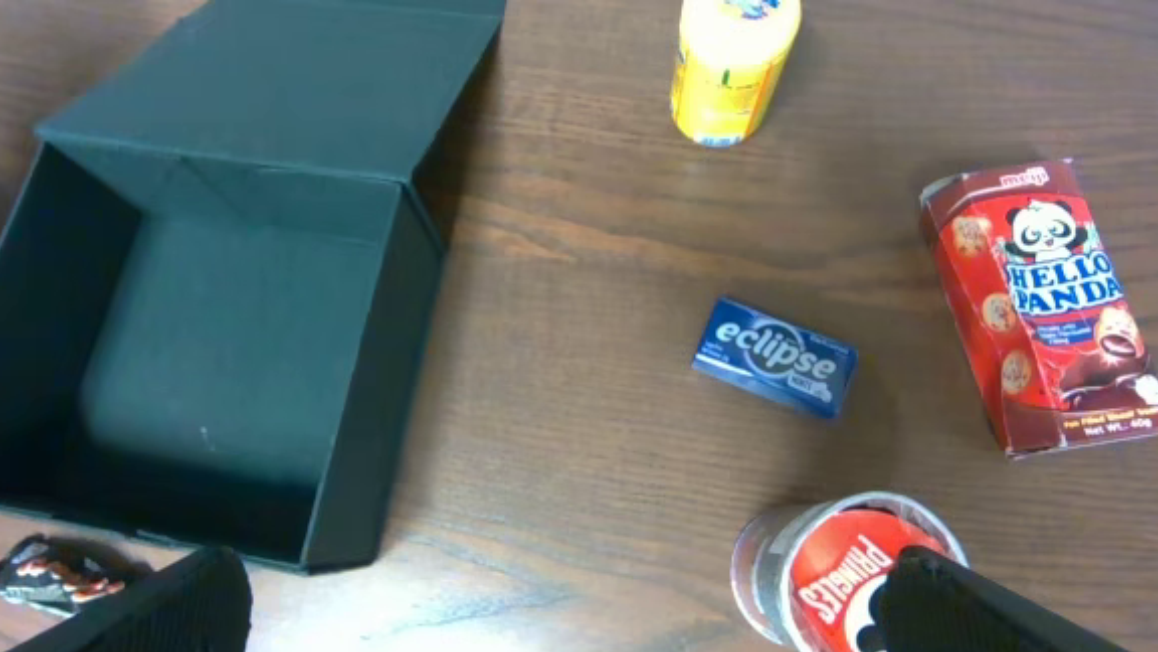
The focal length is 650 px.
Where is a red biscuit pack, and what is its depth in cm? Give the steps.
Position in the image: (1072, 391)
Endpoints: (996, 169), (1094, 444)
Size in the image = √((1094 - 996)² + (444 - 169)²) = 292 px
Real size ≈ 14.0 cm
Distance from the camera = focal length × real size / size in the image = 650 × 14.0 / 292 = 31.2 cm
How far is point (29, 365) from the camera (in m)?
0.338
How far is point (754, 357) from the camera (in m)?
0.334
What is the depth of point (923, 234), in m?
0.367
